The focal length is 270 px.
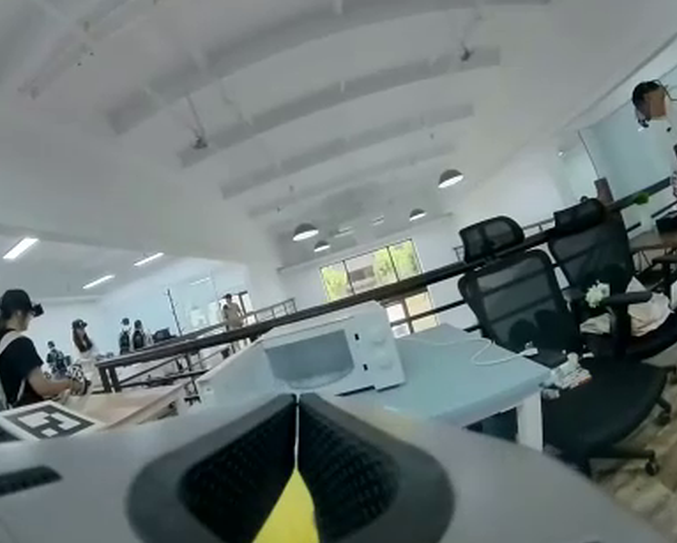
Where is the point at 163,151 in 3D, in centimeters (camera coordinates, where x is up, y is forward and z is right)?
(179.4, 320.9, -254.0)

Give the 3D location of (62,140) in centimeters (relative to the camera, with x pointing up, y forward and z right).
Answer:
(129.6, 161.5, -264.8)

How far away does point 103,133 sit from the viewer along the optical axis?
208.7 centimetres

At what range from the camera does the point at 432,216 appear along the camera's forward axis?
6.252 m

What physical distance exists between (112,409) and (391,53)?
183.91 inches

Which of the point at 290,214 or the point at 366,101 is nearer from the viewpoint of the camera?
the point at 366,101

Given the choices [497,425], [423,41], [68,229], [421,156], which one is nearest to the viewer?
[497,425]

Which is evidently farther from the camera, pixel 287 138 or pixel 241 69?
pixel 287 138

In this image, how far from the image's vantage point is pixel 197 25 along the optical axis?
1.661 m

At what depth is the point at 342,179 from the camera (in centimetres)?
568.8

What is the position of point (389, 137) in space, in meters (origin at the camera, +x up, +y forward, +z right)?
(2.509, 4.720, 1.012)

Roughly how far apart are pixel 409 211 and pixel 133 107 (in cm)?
553.1

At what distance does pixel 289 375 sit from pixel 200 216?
166.65 inches

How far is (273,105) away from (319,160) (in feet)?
5.332

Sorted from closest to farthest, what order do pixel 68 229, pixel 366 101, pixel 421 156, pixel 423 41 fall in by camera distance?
pixel 68 229
pixel 423 41
pixel 366 101
pixel 421 156

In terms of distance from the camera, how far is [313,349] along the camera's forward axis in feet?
3.048

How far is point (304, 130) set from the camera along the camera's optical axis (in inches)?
159.77

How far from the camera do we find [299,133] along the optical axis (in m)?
4.087

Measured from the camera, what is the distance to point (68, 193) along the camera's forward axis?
1690mm

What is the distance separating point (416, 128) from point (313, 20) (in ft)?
9.988

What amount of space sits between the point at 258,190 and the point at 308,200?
3.761 feet

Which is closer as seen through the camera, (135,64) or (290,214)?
(135,64)

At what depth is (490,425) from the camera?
4.028 ft
